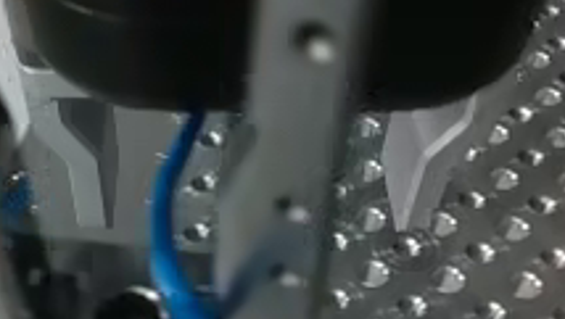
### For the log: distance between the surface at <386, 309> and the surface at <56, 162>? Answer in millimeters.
approximately 111 mm

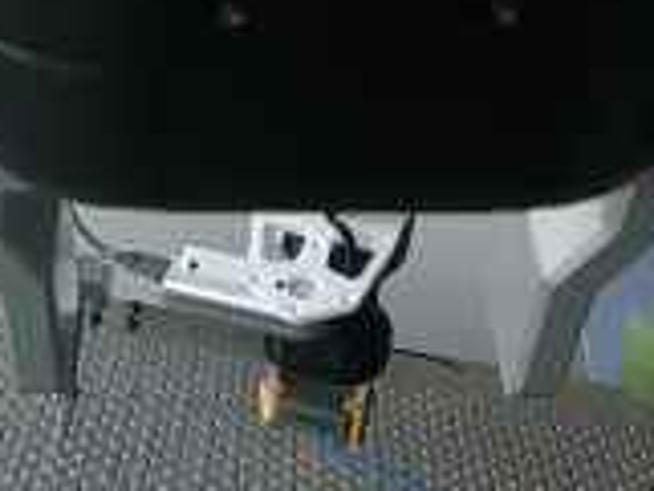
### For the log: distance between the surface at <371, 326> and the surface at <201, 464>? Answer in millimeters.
approximately 195 mm

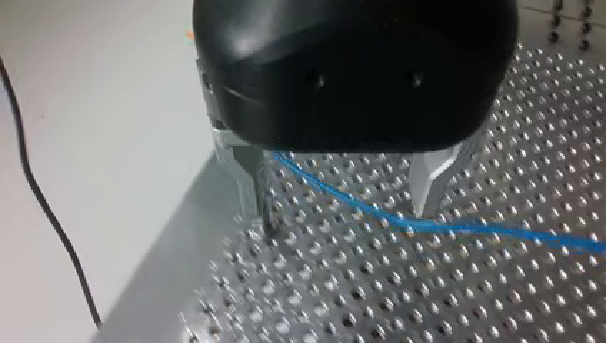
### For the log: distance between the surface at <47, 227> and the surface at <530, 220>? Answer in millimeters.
approximately 370 mm

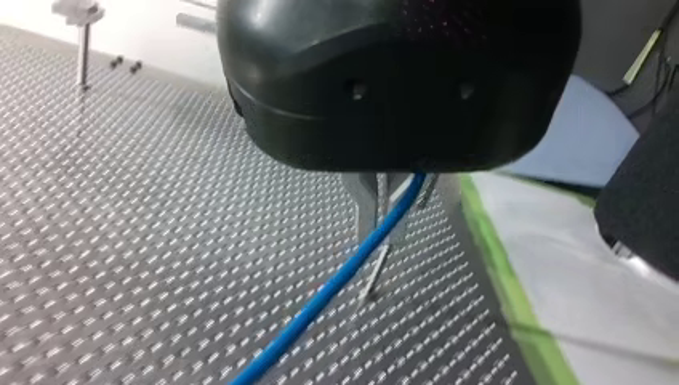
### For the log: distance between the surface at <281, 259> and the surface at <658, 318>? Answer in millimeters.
approximately 501 mm

